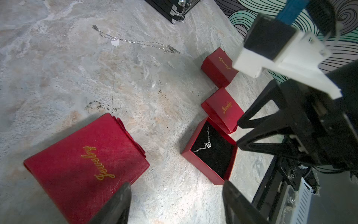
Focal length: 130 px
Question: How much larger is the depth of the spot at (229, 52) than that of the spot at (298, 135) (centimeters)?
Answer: About 31.9 cm.

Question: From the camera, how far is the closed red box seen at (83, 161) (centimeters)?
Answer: About 13.3 cm.

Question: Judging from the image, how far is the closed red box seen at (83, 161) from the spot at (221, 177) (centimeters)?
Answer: About 20.1 cm.

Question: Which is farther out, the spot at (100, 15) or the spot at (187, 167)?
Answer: The spot at (100, 15).

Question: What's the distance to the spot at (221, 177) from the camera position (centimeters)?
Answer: About 21.4 cm.

